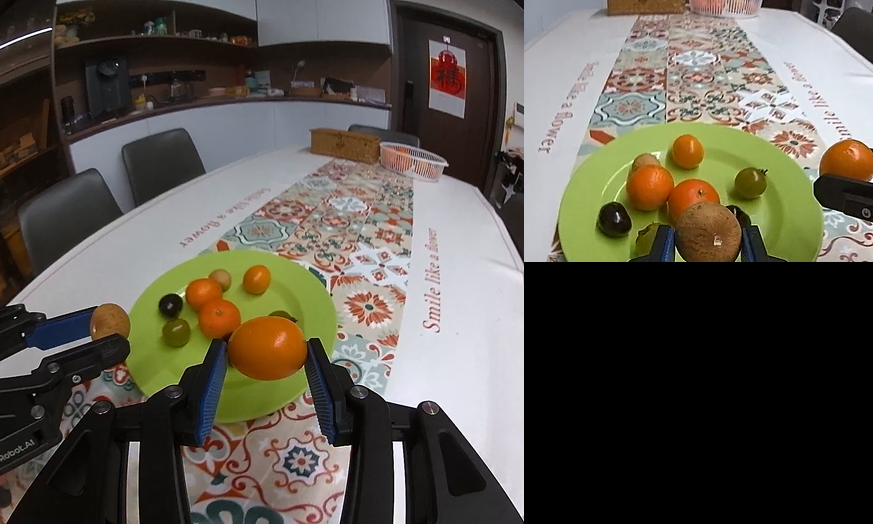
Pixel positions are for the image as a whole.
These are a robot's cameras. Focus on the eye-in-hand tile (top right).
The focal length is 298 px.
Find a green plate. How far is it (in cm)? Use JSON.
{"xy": [788, 231], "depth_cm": 22.5}
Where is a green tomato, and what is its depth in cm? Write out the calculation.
Position in the image: (750, 183)
Edge pixels: (747, 200), (752, 167)
Size in the image = √((752 - 747)² + (200 - 167)²) = 33 px
Real size ≈ 2.9 cm
Distance = focal length × real size / size in the image = 298 × 2.9 / 33 = 26.2 cm
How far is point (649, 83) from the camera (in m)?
0.449
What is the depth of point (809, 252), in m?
0.202
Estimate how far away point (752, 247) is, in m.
0.105
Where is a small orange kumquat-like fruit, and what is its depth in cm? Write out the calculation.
Position in the image: (688, 150)
Edge pixels: (679, 168), (695, 137)
Size in the image = √((695 - 679)² + (168 - 137)²) = 35 px
Real size ≈ 3.3 cm
Distance = focal length × real size / size in the image = 298 × 3.3 / 35 = 28.1 cm
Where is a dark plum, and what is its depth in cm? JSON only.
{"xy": [613, 221], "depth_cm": 21.1}
